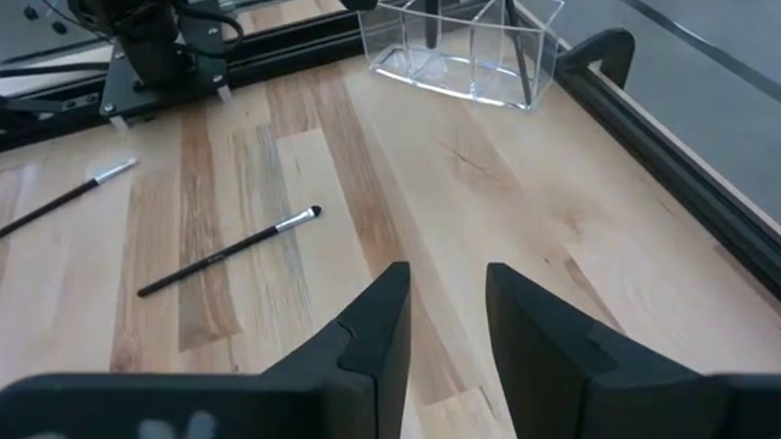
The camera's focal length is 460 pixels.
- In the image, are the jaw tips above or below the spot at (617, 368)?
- Above.
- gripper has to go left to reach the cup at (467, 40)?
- No.
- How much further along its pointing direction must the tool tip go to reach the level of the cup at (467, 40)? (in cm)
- 32.5 centimetres.
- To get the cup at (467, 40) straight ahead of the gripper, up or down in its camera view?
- Up.
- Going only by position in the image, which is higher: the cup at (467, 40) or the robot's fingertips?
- The cup at (467, 40).
